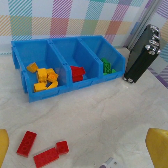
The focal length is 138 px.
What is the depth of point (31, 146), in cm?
38.4
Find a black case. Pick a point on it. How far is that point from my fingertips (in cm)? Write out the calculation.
Where the fingertips would meet: at (76, 136), depth ≈ 9.3 cm
Black case: at (142, 52), depth ≈ 58.3 cm
Forward = object depth - fingertip depth = 58.3 - 9.3 = 49.0 cm
Right of the fingertips ≈ 28.3 cm
Down from the fingertips ≈ -16.9 cm
Total distance = sqrt(forward^2 + right^2 + down^2) = sqrt(49.0^2 + 28.3^2 + (-16.9)^2) = 59.1 cm
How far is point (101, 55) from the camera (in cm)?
75.2
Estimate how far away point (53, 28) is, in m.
0.665
